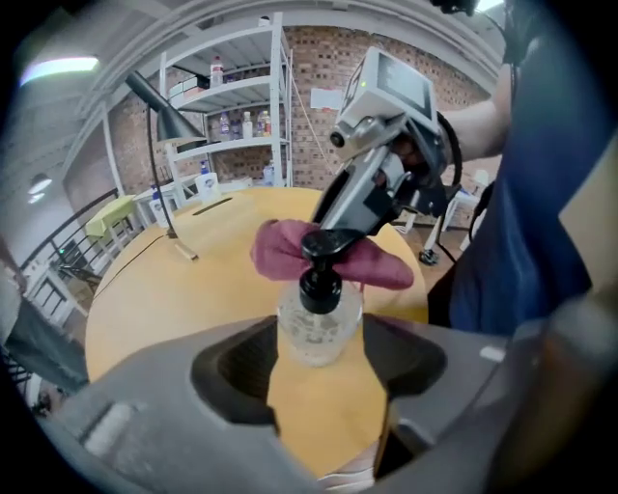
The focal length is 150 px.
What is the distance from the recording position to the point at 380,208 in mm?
112

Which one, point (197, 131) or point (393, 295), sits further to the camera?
point (197, 131)

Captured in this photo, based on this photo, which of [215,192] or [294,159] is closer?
[215,192]

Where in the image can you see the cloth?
[280, 250]

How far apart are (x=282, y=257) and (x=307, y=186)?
1574 millimetres

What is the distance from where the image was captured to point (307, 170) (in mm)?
1439

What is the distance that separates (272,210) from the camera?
481mm

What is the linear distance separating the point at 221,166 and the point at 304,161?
95.2 cm

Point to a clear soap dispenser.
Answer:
[320, 323]

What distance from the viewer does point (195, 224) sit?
27.8cm

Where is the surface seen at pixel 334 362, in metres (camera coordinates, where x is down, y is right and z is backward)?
(0.141, 0.023, -0.146)

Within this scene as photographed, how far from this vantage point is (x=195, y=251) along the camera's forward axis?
276mm

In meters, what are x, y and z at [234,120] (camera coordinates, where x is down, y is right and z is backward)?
(-1.251, -0.808, -1.074)

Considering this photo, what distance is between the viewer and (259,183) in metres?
1.224

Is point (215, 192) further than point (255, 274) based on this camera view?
Yes

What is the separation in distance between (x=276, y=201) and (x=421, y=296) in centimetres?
55.2

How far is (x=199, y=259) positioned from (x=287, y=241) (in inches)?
11.00

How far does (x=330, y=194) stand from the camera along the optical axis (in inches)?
6.14

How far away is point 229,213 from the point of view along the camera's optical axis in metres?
0.340
